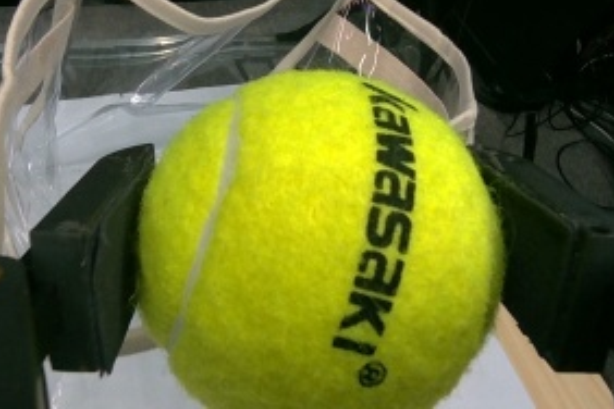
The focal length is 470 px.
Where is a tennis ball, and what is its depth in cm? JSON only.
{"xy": [323, 244], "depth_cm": 6.5}
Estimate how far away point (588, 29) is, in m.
1.477
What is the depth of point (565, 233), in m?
0.070
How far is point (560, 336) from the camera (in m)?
0.072
